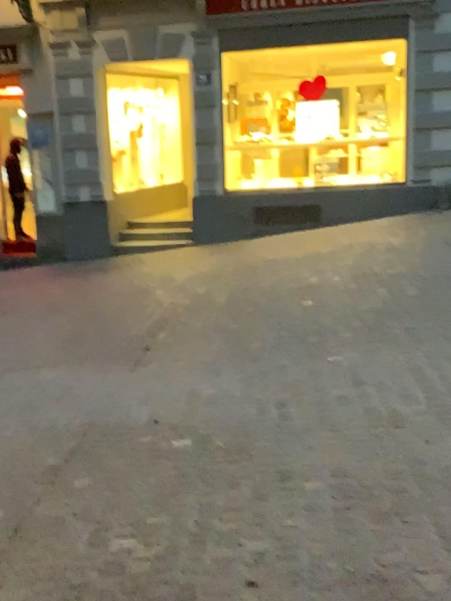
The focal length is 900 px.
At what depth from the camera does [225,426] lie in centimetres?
453

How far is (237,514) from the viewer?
334 cm

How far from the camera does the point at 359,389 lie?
481 centimetres

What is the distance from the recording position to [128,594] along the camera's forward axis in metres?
2.80

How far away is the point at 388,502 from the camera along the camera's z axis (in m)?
3.26

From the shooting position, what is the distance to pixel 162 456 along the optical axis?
13.8 ft

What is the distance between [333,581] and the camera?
270 cm
